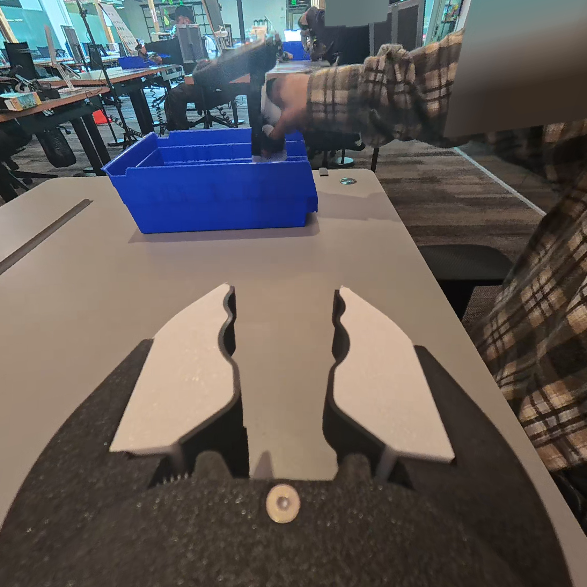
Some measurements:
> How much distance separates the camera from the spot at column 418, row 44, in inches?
about 53.5 inches
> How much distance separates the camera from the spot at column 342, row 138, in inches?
about 77.4 inches
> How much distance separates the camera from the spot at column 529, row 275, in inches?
about 11.8 inches
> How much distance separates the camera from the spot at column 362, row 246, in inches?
about 16.3 inches
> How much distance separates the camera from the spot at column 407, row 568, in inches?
about 1.6 inches
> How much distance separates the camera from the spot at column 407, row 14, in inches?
about 52.1 inches
